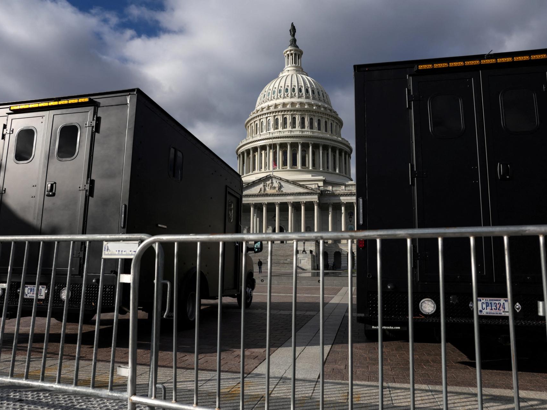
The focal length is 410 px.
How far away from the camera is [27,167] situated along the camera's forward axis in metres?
6.55

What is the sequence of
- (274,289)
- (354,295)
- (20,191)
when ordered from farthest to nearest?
1. (274,289)
2. (354,295)
3. (20,191)

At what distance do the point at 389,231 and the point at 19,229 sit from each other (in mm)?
5900

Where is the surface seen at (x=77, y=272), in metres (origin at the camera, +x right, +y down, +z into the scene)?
(-2.85, 0.99, 5.91)

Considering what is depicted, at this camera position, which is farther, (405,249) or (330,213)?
(330,213)

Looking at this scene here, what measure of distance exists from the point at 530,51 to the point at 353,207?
73.4 metres

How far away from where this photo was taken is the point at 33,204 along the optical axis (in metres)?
6.40

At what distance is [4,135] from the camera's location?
6771mm

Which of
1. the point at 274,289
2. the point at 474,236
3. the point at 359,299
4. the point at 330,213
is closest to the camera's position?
the point at 474,236

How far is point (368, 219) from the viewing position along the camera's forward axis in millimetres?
5686

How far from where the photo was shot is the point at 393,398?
13.1ft

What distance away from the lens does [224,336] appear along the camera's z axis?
24.2 feet

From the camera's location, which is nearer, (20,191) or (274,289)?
(20,191)

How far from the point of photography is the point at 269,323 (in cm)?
320

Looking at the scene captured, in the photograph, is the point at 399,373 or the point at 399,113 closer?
the point at 399,373

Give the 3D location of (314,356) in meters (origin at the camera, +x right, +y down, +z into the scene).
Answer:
(0.57, 2.14, 5.76)

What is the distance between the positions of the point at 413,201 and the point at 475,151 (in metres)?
1.04

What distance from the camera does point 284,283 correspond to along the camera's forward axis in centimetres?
2540

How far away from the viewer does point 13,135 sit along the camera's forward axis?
6.73 meters

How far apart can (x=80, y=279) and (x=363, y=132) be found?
459cm

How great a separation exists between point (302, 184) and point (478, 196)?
72.0 meters

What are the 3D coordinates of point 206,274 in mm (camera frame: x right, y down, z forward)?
(-1369, 1413, 8338)

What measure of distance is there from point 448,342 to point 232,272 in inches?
200
